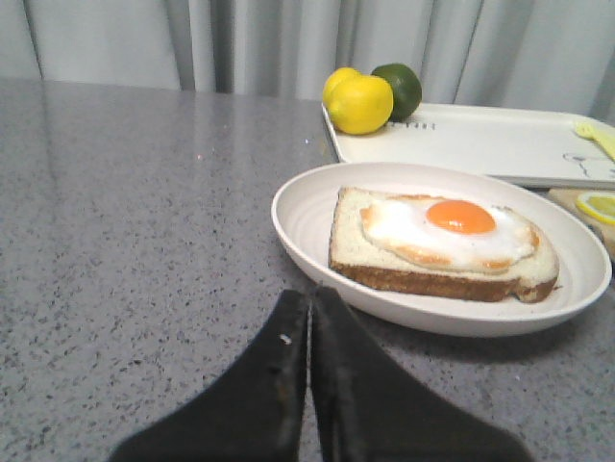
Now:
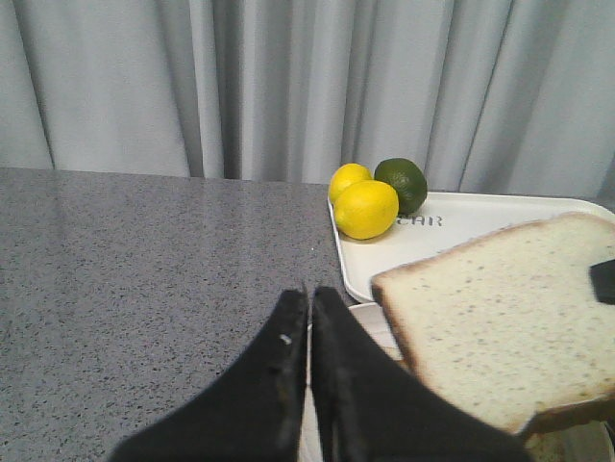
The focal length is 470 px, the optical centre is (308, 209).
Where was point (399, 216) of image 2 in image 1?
[393, 119]
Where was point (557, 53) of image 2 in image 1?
out of view
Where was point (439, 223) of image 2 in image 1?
[433, 128]
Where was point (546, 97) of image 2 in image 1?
[540, 14]
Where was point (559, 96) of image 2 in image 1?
[553, 13]
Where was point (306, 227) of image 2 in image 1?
[299, 127]
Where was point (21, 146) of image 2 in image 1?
[9, 54]
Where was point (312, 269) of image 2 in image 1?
[307, 153]
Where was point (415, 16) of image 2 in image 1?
out of view
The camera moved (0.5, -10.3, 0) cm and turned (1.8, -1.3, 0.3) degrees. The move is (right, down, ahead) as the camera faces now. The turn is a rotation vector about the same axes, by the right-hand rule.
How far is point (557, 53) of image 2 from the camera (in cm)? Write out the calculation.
In image 1: out of view, so can't triangulate
Depth by eye ~ 68.0 cm
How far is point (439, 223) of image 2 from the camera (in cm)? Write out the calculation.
In image 1: (433, 128)
Lens distortion: small
Corrected for the turn = (433, 128) rotated by (-1.8, 1.3, -0.3) degrees = (443, 142)
Parallax in y = 142 - 223 = -81 px
Pixels from centre = 142 - 209 = -67 px
Depth = (focal length * move down - pixels from centre * move ahead) / parallax = (470 * (-10.3) - (-67) * 0) / (-81) = (-4841 - 0) / (-81) = -4841 / (-81) = 59.8 cm
